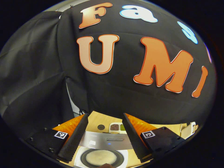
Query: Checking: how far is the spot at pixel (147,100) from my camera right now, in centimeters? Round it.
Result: roughly 47 cm
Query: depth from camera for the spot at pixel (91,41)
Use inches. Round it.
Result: roughly 17 in
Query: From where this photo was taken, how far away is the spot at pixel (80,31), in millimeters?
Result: roughly 422 mm
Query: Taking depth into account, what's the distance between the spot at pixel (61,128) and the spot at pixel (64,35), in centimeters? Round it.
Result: roughly 82 cm
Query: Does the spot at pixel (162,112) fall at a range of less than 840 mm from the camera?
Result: yes
